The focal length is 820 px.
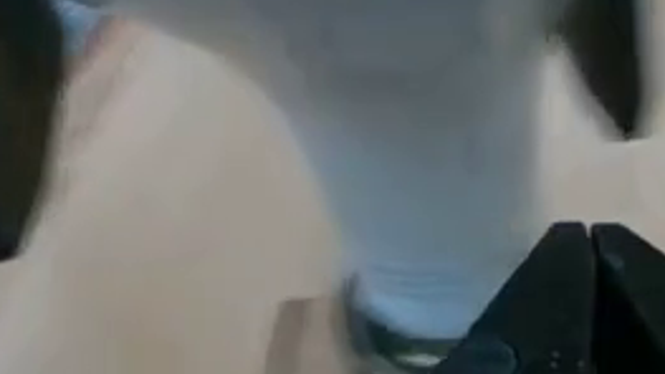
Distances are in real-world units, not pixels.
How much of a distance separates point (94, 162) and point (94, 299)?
0.068 m

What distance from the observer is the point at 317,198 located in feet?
0.899

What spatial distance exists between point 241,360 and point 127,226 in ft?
0.245

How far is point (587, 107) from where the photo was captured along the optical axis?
0.272m

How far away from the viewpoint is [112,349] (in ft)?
0.821

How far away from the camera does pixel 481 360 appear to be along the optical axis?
2.69 inches

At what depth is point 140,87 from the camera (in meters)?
0.350

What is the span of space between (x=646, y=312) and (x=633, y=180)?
0.588ft

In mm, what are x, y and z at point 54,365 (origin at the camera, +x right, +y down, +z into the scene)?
(-73, 47, 252)

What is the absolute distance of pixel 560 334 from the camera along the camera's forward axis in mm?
72

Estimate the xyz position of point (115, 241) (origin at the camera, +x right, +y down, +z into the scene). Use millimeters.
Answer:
(-66, 16, 284)

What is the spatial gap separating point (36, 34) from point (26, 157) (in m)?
0.020

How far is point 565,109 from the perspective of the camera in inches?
10.77

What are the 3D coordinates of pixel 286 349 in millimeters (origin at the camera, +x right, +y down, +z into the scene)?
(-10, 43, 233)

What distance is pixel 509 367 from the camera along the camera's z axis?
6.6 cm

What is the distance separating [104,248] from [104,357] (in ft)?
0.147

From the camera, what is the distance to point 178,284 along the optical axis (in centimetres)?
26.3
